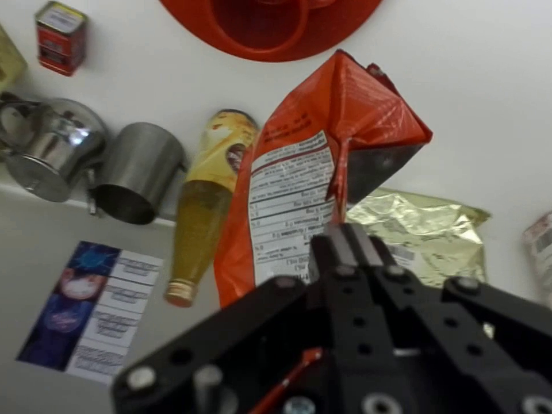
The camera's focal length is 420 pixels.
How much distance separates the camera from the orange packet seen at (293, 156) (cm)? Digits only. 20.3
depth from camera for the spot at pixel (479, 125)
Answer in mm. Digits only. 526
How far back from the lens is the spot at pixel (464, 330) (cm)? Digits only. 9.7
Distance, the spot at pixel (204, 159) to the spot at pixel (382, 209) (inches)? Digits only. 10.8
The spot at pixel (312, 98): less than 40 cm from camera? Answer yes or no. yes
